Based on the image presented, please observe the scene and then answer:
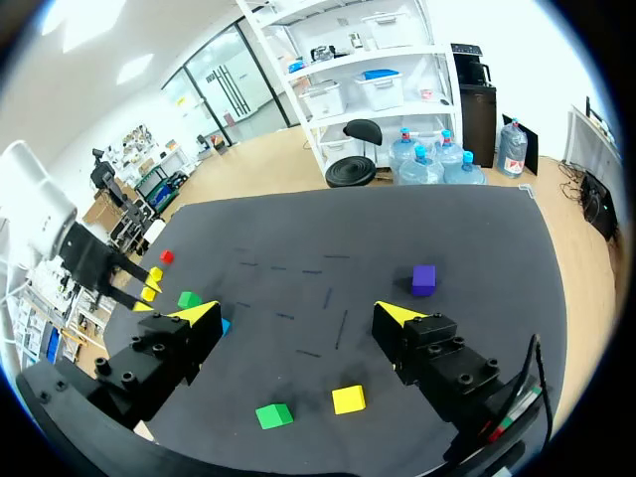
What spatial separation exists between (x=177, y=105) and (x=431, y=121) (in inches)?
179.34

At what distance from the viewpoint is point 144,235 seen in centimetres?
188.8

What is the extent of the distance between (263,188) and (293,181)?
355mm

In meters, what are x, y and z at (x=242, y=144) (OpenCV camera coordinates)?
(-1.190, -1.691, 3.746)

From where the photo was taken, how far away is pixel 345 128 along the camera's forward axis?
1.249 m

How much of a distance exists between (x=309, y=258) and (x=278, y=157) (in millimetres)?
2470

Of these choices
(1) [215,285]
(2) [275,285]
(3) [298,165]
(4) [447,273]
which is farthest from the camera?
(3) [298,165]

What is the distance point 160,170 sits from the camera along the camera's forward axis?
3.334m

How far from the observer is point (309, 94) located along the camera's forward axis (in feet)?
4.031

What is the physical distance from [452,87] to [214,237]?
1.440 m

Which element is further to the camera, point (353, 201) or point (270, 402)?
point (353, 201)

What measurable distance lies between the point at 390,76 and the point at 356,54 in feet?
0.805

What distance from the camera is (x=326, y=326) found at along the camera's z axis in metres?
0.269

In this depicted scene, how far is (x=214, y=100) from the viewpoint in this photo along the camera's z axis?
3160 mm

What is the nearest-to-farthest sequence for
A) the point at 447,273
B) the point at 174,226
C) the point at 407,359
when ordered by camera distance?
the point at 407,359 < the point at 447,273 < the point at 174,226

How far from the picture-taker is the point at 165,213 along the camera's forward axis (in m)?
3.033

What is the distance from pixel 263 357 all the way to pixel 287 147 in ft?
9.149

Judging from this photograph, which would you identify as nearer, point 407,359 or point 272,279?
point 407,359

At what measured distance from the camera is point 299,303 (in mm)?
310

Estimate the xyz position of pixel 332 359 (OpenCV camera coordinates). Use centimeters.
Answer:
(3.7, 16.6, 23.4)

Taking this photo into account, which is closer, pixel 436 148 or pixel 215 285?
pixel 215 285

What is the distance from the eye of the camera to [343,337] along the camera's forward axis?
0.817 ft

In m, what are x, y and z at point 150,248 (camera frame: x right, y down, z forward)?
(-0.619, 0.072, 0.683)
